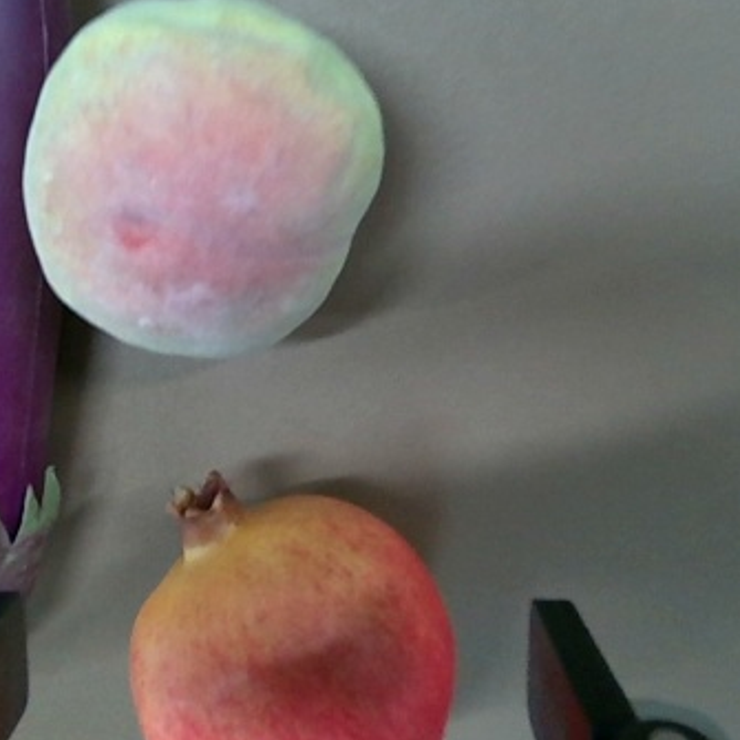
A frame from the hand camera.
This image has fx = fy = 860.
Taking x to grow rightward, would the offset dx = x_centre - x_object for the peach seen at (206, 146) be positive or negative?
Positive
Which way should the gripper drift, left or right, to bump into the peach?
Left
